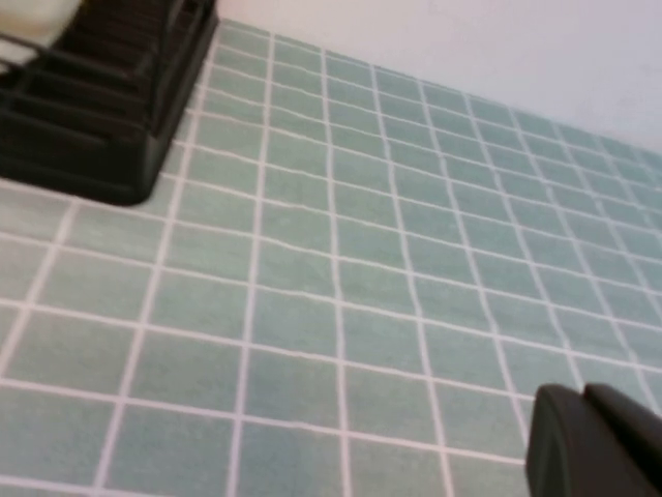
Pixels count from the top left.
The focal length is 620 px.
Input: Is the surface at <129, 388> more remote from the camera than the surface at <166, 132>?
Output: No.
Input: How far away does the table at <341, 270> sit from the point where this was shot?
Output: 340 millimeters.
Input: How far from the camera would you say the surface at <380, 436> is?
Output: 272 millimeters.
